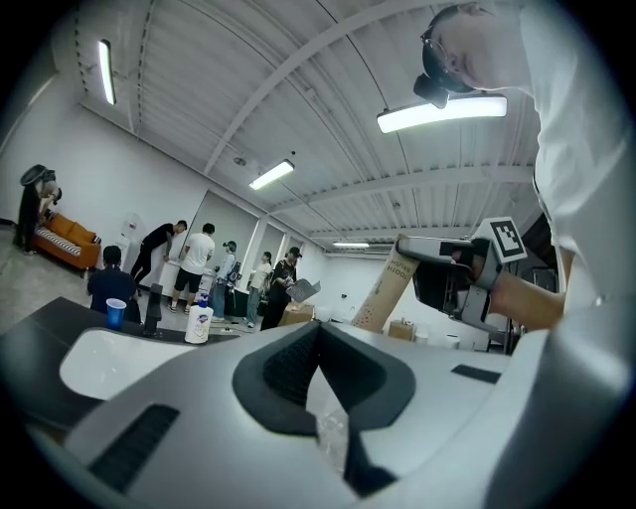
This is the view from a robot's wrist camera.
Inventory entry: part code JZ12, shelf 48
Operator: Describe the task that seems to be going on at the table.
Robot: A person is using hand-held grippers to handle a brown paper-like item over a table.
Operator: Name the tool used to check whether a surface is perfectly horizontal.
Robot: A spirit level
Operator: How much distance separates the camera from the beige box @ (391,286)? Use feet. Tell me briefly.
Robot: It's 0.6 feet away.
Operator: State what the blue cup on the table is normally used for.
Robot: It is normally used for holding drinks.
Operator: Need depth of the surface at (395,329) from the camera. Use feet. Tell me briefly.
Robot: About 11.0 feet.
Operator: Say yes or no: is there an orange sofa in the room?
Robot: Yes, there is.
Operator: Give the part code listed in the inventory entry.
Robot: JZ12
